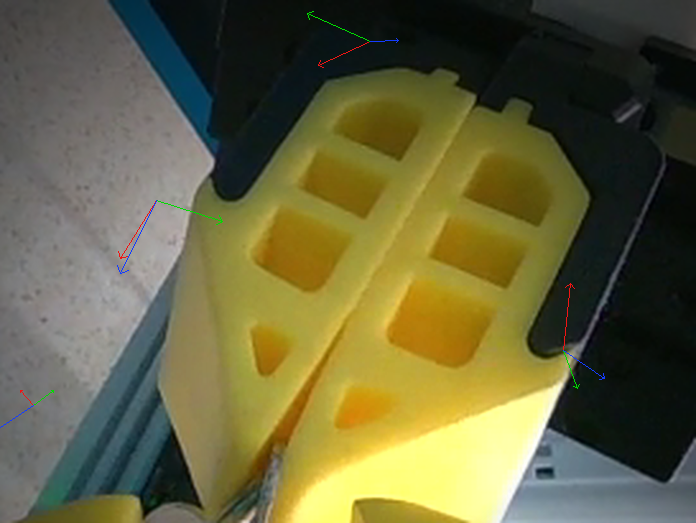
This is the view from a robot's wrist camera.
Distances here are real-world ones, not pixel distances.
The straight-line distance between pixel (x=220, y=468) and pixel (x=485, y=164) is 5.5 centimetres.
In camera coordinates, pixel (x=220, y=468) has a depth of 11.0 centimetres.
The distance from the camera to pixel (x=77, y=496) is 50.2 centimetres.
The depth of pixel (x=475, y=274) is 13.0 centimetres.
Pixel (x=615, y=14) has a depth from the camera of 16.4 centimetres.
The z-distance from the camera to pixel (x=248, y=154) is 13.2 centimetres.
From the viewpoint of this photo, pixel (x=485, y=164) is 13.7 centimetres away.
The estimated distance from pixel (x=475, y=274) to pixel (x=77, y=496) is 41.9 centimetres.
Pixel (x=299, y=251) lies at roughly 12.7 centimetres from the camera.
